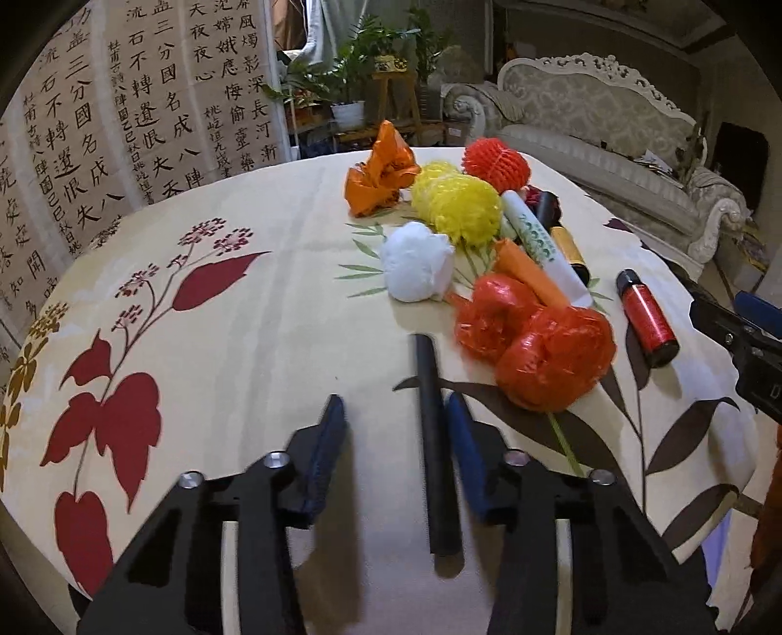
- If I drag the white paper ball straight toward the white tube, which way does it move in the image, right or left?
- Right.
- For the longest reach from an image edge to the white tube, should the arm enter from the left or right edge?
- Left.
